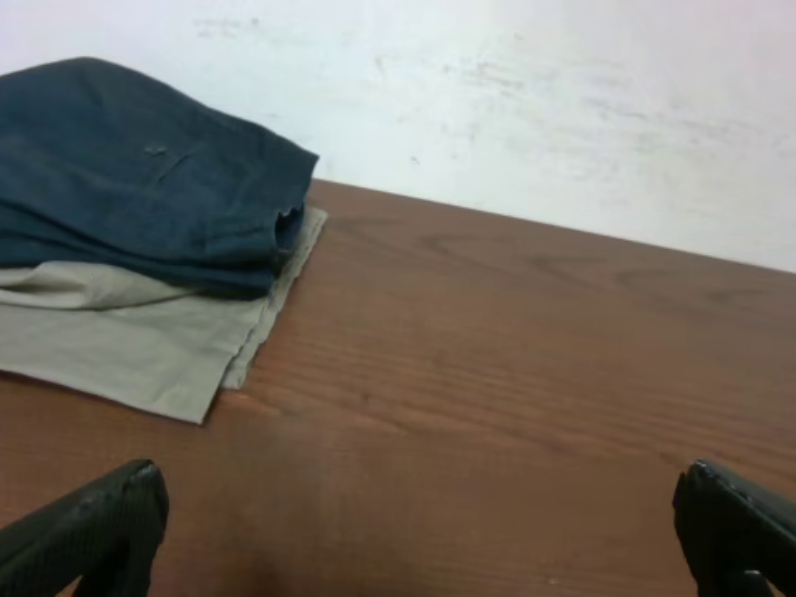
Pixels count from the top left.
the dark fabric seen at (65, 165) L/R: left
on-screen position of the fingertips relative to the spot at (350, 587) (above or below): above
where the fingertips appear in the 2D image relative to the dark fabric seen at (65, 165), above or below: below
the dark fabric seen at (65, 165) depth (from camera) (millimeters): 327
